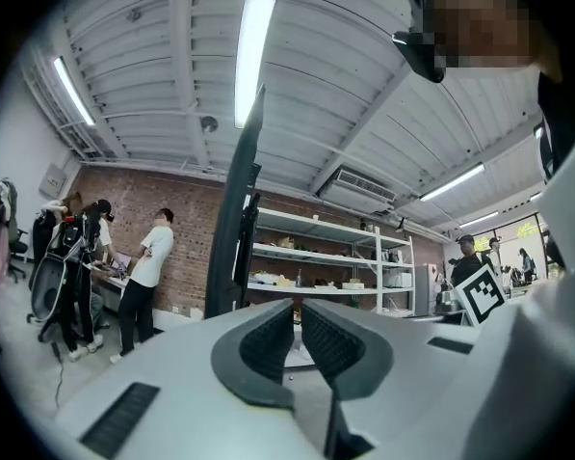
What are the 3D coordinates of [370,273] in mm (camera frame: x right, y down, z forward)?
(1625, 861, 2542)

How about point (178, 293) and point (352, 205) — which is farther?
point (352, 205)

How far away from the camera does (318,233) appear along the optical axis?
7.565ft

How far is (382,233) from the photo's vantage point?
9.757 feet

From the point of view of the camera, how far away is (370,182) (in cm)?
210.6

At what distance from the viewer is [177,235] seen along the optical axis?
191.9 cm

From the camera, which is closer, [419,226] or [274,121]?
[274,121]

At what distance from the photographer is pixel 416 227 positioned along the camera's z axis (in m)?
3.07

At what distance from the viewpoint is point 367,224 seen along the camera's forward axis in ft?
7.16

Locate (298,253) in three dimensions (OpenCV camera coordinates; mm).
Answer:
(120, 266, 1642)

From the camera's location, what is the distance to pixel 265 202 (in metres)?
2.44

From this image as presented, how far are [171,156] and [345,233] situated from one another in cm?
341.6

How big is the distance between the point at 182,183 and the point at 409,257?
461.8cm

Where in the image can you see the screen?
[237, 211]

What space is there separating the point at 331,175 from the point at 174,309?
314.3 cm

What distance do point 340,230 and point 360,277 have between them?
3.836 ft

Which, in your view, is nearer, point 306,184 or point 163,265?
point 163,265

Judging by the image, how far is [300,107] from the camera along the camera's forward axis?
1358mm
